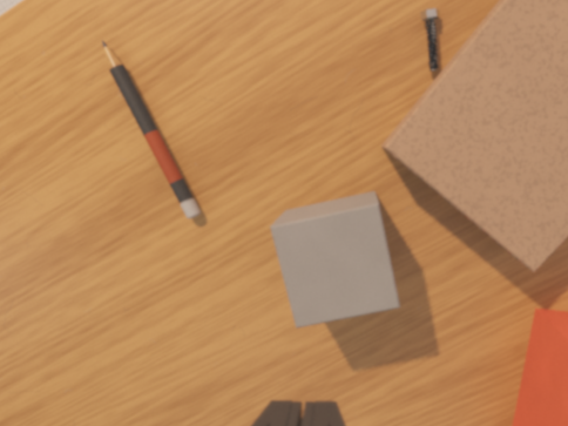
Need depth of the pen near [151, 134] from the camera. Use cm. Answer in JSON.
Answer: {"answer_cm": 25.0}
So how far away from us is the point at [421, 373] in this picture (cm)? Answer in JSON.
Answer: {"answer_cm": 25.5}
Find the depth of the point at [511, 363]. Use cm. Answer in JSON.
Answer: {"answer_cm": 24.6}
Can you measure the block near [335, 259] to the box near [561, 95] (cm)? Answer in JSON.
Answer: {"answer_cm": 12.2}
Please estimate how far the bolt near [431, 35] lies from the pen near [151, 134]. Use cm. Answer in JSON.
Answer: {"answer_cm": 14.8}
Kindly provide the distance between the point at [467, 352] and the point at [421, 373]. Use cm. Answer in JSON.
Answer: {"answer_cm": 2.9}
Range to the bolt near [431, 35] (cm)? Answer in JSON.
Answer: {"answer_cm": 22.1}
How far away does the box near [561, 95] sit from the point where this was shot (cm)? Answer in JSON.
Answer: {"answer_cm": 18.9}
